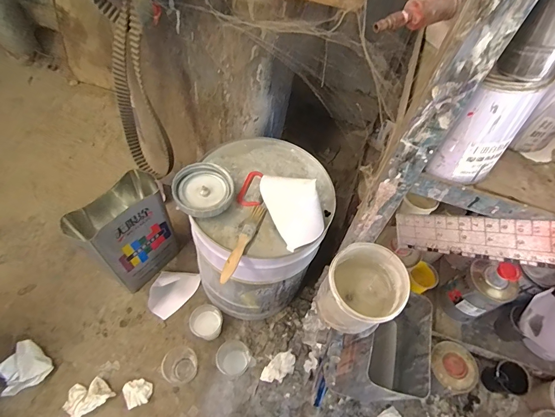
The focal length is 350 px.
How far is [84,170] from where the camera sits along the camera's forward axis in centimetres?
103.6

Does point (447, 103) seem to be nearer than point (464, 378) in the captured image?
Yes

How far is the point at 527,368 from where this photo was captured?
2.474 feet

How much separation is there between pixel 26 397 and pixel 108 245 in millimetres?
355

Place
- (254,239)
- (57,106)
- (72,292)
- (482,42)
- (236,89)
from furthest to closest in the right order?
(57,106) → (72,292) → (236,89) → (254,239) → (482,42)

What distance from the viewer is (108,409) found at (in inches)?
27.90

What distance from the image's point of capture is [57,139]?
3.544 feet

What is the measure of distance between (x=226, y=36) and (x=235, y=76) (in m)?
0.082

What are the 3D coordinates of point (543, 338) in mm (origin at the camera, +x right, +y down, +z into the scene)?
(552, 270, 718)

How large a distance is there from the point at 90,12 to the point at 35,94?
344mm

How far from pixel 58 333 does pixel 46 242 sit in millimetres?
250

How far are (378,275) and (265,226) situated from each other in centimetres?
21.7

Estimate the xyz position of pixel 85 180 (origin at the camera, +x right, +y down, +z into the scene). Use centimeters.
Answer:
(-56.5, -8.2, 101.5)

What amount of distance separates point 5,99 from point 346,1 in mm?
1227

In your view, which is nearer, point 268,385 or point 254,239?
point 254,239

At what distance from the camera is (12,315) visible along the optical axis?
2.642ft

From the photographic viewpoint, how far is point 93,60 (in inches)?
45.92

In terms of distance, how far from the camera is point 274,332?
0.816 metres

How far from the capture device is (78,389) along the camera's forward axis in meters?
0.719

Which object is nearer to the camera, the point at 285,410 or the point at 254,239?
the point at 254,239

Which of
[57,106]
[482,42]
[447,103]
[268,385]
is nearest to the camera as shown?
[482,42]

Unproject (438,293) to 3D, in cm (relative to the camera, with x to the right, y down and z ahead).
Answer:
(39.0, 20.4, 83.5)

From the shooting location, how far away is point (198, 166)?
60.2 cm
